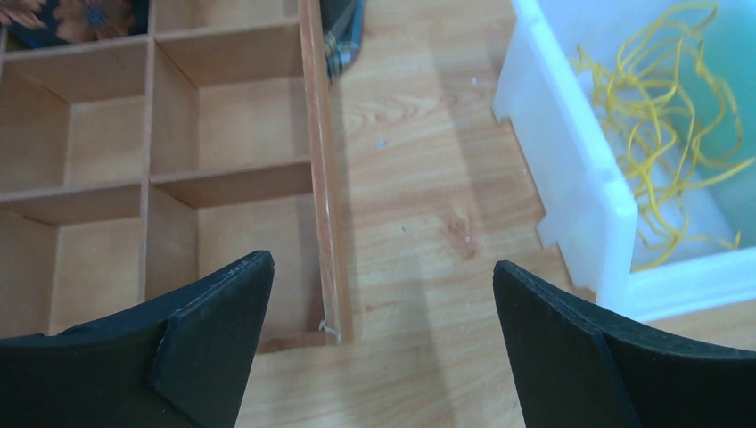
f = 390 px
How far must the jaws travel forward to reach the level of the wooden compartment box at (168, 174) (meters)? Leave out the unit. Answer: 0.055
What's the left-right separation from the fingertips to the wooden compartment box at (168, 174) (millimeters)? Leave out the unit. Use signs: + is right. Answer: -108
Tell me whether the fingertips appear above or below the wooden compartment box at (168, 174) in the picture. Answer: below
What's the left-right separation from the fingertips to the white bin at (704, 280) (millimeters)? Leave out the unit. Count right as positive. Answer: 145
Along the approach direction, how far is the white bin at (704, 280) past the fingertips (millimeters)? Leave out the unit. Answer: 10
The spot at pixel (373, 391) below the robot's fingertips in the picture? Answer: yes
